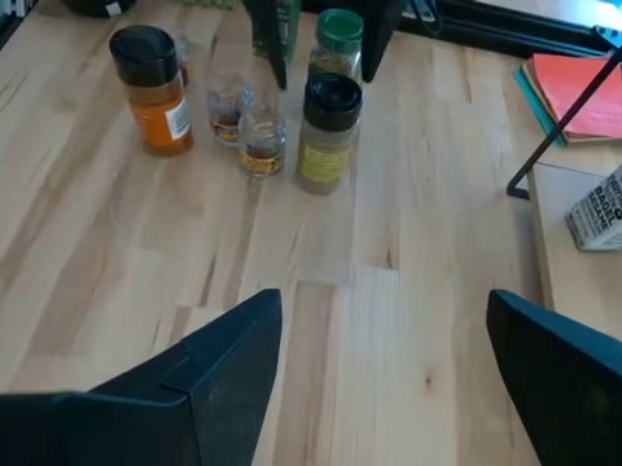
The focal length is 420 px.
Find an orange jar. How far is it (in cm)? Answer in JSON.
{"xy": [152, 88], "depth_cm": 31.1}
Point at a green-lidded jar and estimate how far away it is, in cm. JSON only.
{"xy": [338, 33], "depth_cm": 34.3}
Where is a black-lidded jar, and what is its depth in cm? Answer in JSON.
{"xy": [328, 130], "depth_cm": 31.7}
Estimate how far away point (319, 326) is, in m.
0.33
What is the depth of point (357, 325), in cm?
33.5
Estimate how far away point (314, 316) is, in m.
0.33
